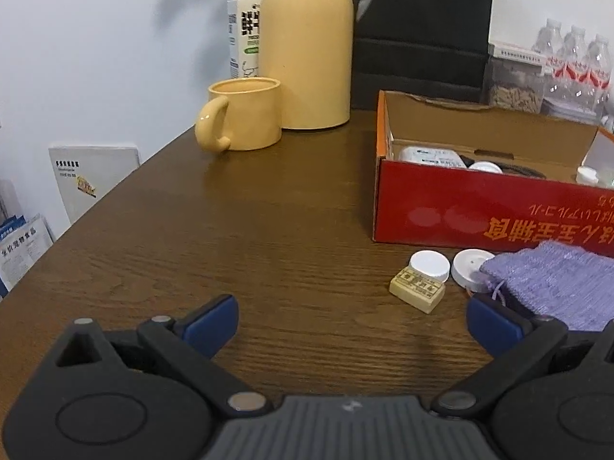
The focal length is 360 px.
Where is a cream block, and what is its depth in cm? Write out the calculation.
Position in the image: (416, 288)
Edges: (394, 277), (439, 301)
Size in the image = sqrt((439 - 394)^2 + (301 - 277)^2) = 51 px
Physical size ≈ 3.3 cm
Depth = focal length * physical size / size in the image = 360 * 3.3 / 51 = 23.3 cm
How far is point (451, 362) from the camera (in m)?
0.184
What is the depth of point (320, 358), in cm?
18.5
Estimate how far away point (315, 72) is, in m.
0.456
